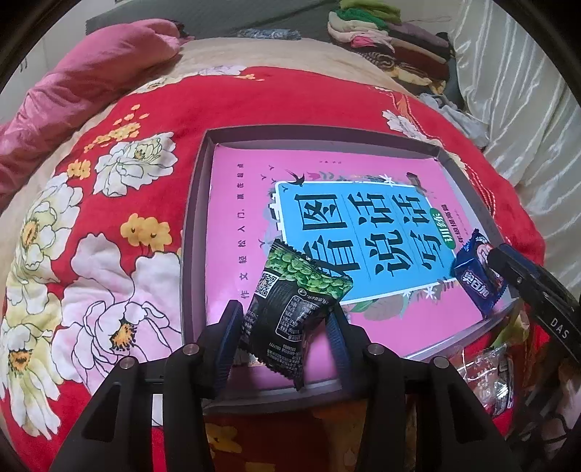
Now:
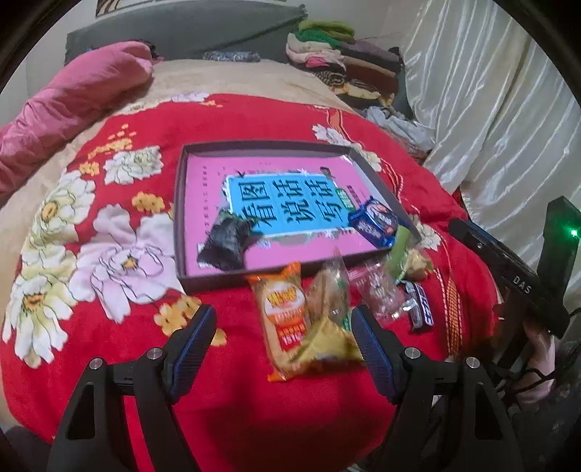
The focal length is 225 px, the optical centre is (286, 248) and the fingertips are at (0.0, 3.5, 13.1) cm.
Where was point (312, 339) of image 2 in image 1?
out of view
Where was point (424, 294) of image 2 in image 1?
[513, 371]
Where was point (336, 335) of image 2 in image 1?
out of view
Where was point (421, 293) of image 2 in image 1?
[511, 370]
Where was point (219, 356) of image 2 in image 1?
out of view
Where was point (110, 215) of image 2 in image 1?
[93, 250]
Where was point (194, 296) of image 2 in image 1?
[225, 425]
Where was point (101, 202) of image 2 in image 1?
[82, 227]
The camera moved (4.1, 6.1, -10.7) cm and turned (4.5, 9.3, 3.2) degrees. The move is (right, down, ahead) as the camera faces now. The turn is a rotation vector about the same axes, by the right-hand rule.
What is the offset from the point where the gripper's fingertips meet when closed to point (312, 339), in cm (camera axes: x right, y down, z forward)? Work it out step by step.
In image 1: out of view, so can't triangulate
Depth by eye ≈ 14.0 cm
Right of the camera ≈ 1.7 cm
Down from the camera ≈ 6.0 cm
From the fingertips = (right, down, depth) − fingertips = (1.7, 6.0, 14.0) − (0.0, 3.5, 13.1) = (1.7, 2.5, 0.9) cm
Would the fingertips close on that exact spot? no
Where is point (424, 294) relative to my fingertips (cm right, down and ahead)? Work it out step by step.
In image 1: (513, 371)
Lens distortion: too large to triangulate
Depth by eye ≈ 24.1 cm
Right of the camera ≈ 17.5 cm
Down from the camera ≈ 5.8 cm
From the fingertips = (right, down, depth) − fingertips = (17.5, 5.8, 24.1) − (0.0, 3.5, 13.1) = (17.5, 2.3, 11.0) cm
Would the fingertips close on that exact spot? no
